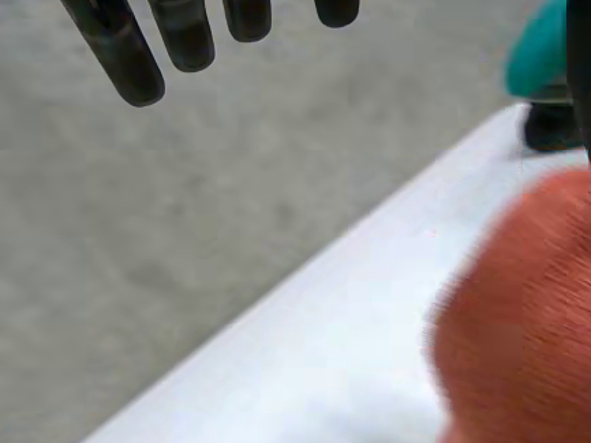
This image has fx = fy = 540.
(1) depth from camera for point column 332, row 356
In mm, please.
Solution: 434
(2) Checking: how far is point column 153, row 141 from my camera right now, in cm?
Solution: 63.8
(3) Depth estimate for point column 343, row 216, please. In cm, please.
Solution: 74.2
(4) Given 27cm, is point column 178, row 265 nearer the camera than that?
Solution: no
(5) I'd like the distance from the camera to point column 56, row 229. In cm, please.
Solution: 59.4
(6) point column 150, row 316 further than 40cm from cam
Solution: yes
